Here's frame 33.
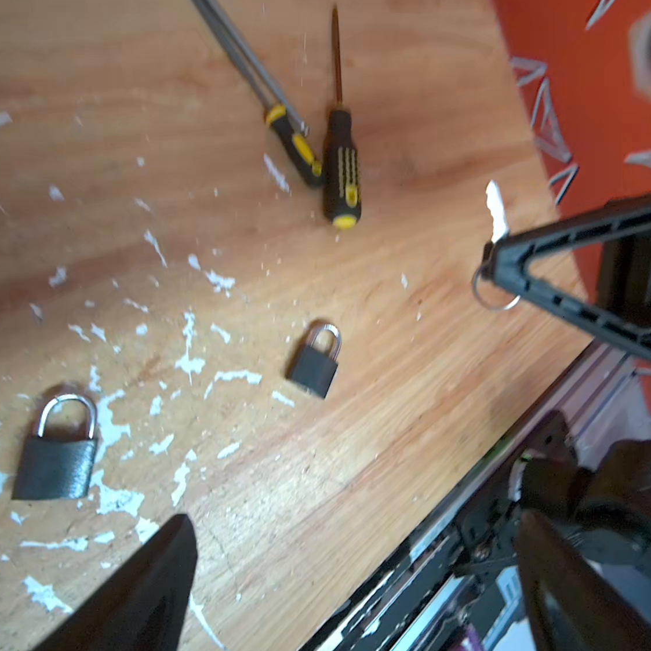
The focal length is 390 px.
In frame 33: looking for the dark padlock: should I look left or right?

Left.

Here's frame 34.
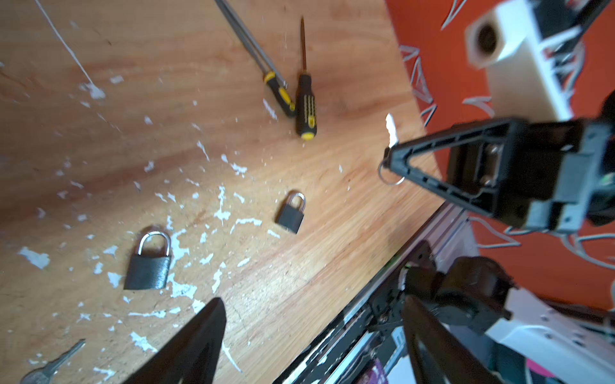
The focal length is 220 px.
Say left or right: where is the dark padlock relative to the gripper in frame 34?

Left.

